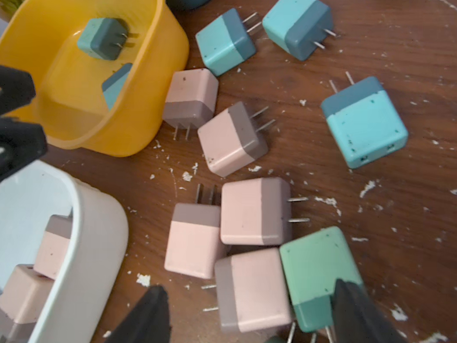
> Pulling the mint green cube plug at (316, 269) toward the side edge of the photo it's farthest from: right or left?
left
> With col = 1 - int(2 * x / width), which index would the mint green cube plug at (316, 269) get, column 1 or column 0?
column 0
